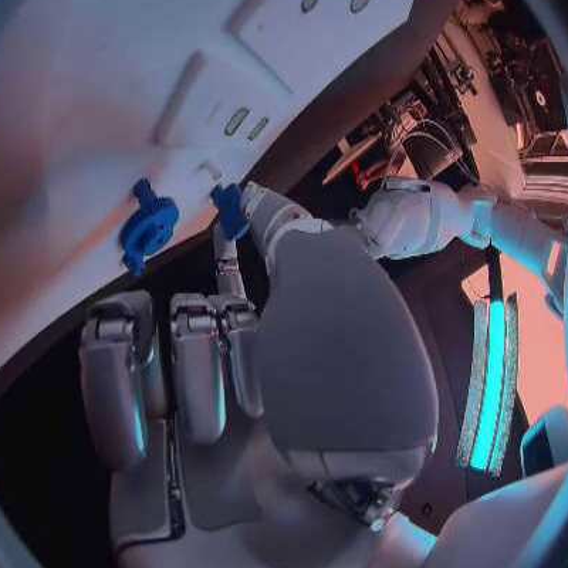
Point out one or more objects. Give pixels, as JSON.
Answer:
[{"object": "small blue block", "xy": [229, 208]}]

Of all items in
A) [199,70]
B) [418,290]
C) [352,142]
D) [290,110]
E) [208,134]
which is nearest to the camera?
[199,70]

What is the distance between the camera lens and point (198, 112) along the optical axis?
0.291 ft

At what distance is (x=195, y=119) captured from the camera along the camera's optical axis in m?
0.092

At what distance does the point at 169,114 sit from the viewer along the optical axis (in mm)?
78

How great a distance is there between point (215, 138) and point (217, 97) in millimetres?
37

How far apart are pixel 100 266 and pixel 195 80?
16.4 centimetres

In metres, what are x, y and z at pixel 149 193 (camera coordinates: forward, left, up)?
(0.109, 0.095, 0.051)

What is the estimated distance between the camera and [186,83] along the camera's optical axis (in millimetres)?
68

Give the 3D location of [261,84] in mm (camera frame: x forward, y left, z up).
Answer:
(107, 14, 115)

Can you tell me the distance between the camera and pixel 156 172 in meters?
0.112

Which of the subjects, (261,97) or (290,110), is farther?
(290,110)

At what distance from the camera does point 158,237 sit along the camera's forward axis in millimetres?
151

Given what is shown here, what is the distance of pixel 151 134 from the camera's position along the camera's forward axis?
8.1 cm

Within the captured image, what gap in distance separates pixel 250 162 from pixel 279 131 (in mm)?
51

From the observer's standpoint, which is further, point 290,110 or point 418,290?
point 418,290

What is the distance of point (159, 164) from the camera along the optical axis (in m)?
0.107

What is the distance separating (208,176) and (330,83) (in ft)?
0.547
